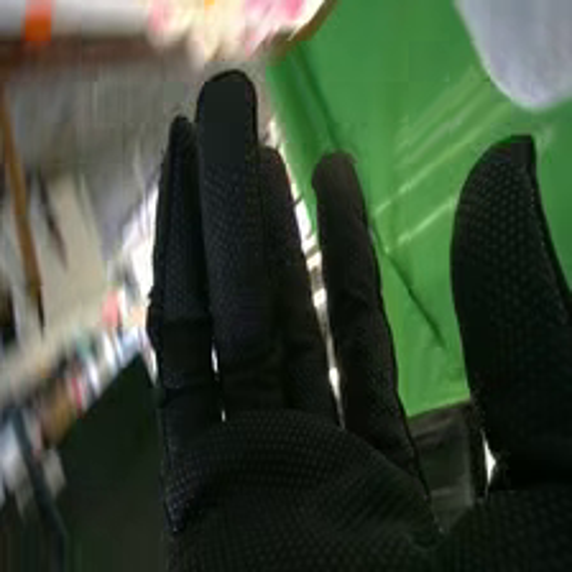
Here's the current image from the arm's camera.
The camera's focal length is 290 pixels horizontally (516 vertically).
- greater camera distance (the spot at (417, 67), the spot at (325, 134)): The spot at (325, 134)
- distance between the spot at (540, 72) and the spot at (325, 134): 25.6 in
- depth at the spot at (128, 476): 28.8 in
